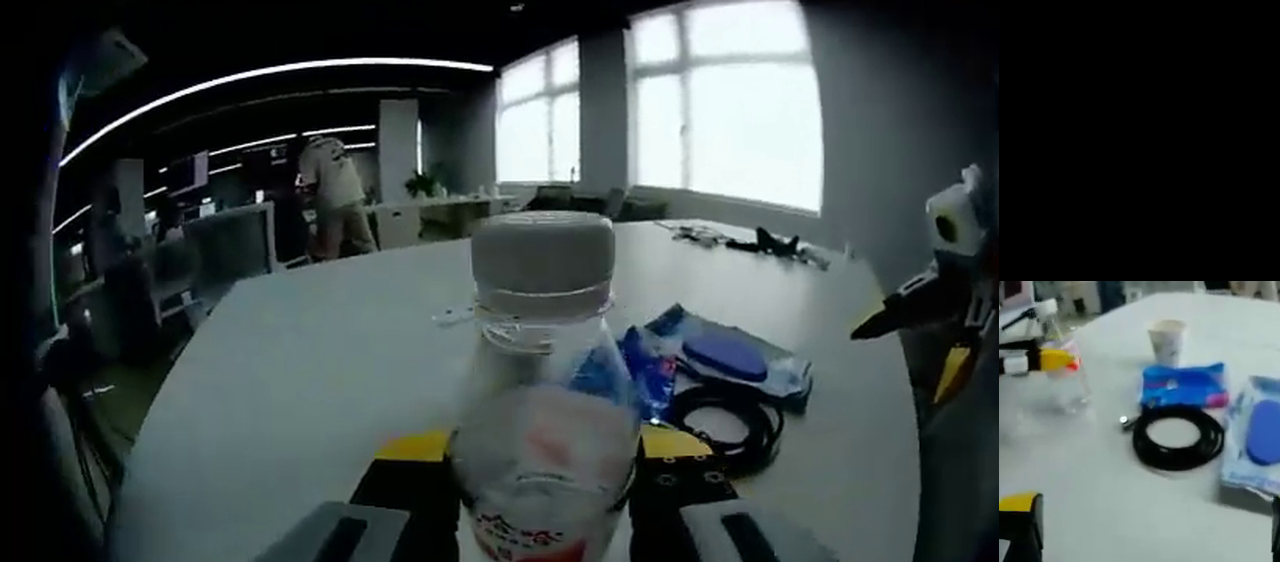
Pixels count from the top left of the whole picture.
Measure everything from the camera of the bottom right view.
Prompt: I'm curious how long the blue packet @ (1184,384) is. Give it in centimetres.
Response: approx. 12.9 centimetres

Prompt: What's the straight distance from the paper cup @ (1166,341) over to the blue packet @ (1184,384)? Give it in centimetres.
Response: approx. 8.6 centimetres

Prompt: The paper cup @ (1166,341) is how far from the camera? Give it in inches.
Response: approx. 13.9 inches

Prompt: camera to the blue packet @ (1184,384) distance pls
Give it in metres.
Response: approx. 0.326 metres

